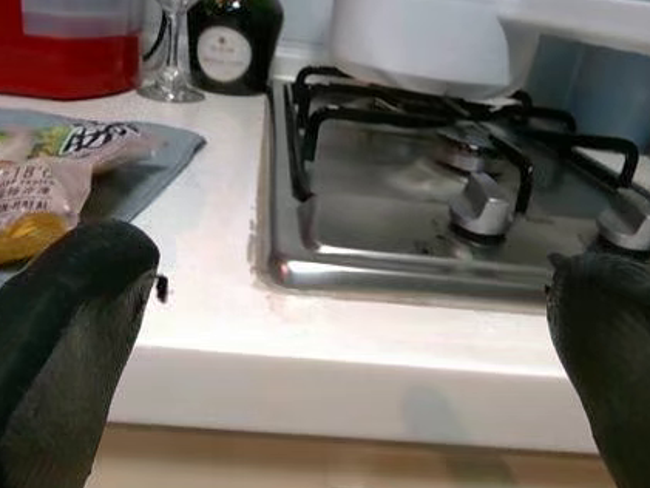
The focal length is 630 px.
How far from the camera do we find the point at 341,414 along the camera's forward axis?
9.21 inches

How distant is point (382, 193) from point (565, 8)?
0.20m

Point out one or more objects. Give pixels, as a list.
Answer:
- glass (172, 22)

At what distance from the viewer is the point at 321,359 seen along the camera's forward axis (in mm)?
229

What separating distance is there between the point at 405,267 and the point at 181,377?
0.11 meters

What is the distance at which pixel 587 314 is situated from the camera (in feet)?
0.31

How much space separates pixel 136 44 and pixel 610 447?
0.58m

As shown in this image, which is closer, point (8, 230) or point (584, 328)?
point (584, 328)

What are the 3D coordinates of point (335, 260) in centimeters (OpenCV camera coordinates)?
(0.4, 0.7, 27.1)

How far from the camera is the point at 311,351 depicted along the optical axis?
231 mm

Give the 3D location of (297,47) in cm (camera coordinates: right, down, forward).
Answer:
(-3.3, -22.3, 69.5)

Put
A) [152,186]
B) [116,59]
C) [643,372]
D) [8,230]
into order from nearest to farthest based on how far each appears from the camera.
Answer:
[643,372] < [8,230] < [152,186] < [116,59]

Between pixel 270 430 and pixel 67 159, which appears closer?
pixel 270 430

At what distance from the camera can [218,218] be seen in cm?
32.9

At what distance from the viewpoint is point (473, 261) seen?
28.6cm

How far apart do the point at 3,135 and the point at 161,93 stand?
28.6cm

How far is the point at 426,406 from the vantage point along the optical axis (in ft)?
0.78

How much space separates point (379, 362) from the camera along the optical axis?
233 millimetres
